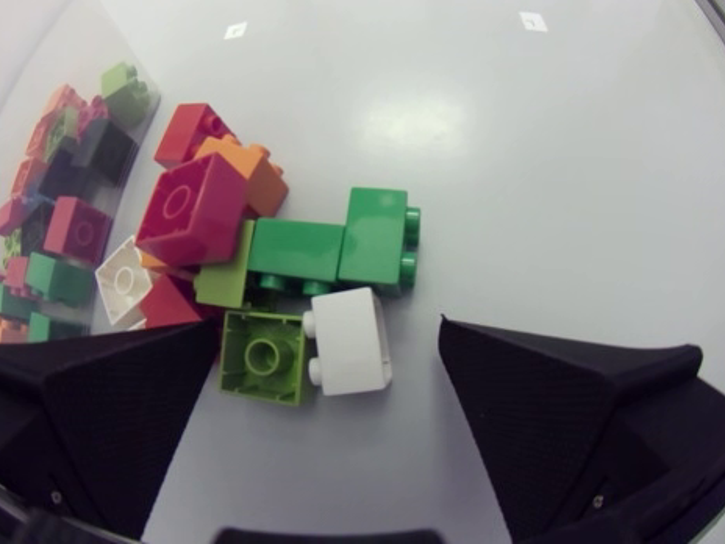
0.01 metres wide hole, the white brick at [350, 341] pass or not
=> No
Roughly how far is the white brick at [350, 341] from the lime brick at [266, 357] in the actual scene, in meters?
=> 0.039 metres
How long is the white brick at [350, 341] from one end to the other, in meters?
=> 0.031 metres
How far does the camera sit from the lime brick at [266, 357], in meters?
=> 0.125 metres
